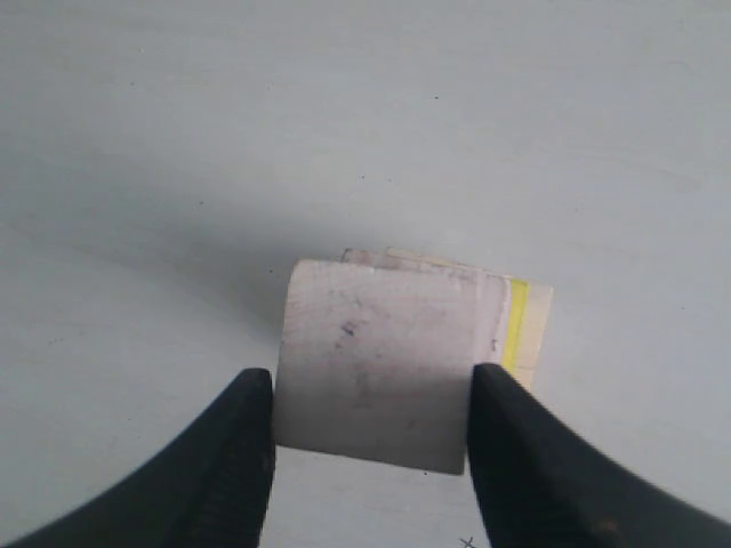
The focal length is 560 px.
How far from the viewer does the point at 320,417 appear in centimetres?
11.4

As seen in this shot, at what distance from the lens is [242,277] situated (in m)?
0.385

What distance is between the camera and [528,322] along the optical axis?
25.0cm

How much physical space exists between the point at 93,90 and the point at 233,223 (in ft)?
0.572

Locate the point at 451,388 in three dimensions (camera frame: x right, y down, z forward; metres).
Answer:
(0.017, 0.027, 0.110)

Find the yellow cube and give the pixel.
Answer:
(519, 327)

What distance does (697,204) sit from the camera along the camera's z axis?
1.025 feet

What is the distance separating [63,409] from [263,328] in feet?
0.540

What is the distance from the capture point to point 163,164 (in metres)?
0.420

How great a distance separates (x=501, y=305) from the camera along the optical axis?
5.98 inches

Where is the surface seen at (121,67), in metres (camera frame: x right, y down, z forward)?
(-0.190, -0.145, 0.448)

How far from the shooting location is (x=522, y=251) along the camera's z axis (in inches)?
13.18

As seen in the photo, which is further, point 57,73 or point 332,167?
point 57,73

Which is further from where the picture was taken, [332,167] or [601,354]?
[332,167]

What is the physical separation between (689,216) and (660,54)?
0.098 metres

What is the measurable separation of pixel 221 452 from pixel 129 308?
0.355m

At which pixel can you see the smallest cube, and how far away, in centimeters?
(382, 360), 11.4 centimeters

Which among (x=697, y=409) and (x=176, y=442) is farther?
(x=697, y=409)

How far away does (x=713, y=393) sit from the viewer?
29.5 cm
